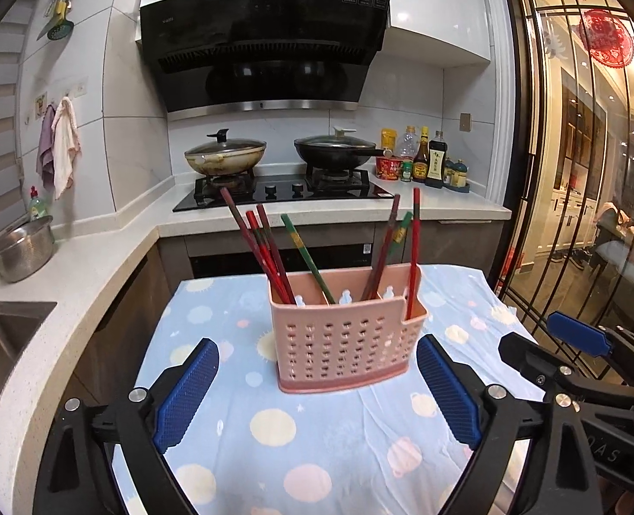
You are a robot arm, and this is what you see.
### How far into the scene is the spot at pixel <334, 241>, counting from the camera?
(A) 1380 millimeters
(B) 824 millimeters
B

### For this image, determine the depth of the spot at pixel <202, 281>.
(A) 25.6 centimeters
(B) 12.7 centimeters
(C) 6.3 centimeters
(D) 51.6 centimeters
D

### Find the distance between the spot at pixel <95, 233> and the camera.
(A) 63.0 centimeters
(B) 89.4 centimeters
A

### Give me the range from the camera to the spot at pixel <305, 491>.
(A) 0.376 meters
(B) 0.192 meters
B

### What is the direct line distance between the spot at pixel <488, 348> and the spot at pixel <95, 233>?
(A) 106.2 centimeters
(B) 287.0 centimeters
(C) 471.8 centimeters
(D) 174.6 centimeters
A

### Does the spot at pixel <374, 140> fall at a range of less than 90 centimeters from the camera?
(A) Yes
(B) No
B

